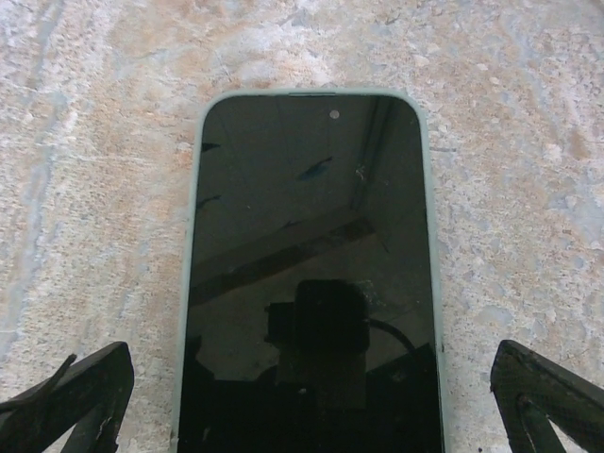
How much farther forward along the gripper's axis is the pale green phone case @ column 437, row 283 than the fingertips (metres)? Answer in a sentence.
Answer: Ignoring sideways offset, the pale green phone case @ column 437, row 283 is ahead of the fingertips along the approach axis by 0.020 meters.
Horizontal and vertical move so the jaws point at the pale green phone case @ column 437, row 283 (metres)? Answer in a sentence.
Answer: Centering the claw on the pale green phone case @ column 437, row 283 means moving it 0.036 meters right and 0.010 meters up.
